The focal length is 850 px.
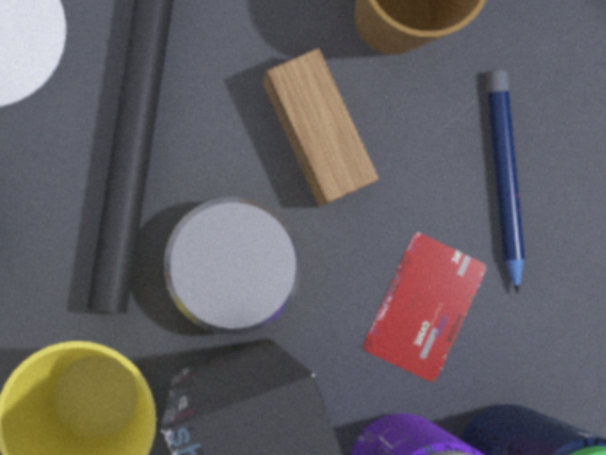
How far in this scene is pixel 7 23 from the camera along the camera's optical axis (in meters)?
0.540

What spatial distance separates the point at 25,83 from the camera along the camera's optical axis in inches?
21.24

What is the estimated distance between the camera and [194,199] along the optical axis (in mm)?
553

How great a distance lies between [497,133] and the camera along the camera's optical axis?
1.869 feet

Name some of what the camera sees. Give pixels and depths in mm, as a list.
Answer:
- cup (76, 422): 531 mm

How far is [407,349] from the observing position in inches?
22.22

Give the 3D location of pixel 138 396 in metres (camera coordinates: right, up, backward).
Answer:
(-0.104, -0.106, -0.529)

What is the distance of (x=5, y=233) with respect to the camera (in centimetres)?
53.6

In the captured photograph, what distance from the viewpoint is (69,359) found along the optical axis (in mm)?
512

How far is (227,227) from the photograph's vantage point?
52.0 centimetres
